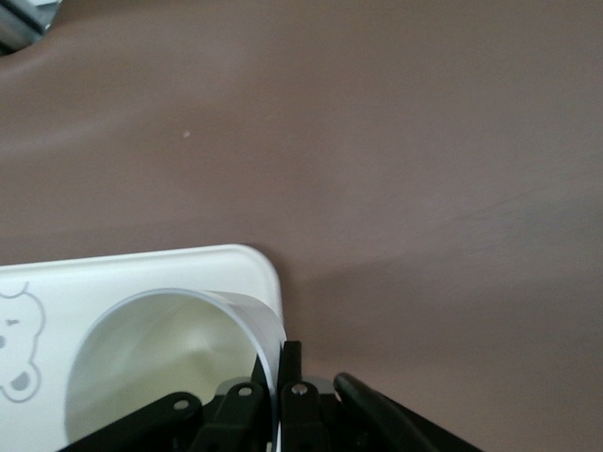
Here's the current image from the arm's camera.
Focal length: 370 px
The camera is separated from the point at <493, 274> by 25.6 cm.
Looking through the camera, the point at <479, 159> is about 26.3 cm away.
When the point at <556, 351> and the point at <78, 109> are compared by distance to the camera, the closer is the point at <556, 351>.
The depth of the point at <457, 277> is 25.8 cm.
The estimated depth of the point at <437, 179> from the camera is 26.4 cm.
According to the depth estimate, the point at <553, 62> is 26.4 cm from the camera.
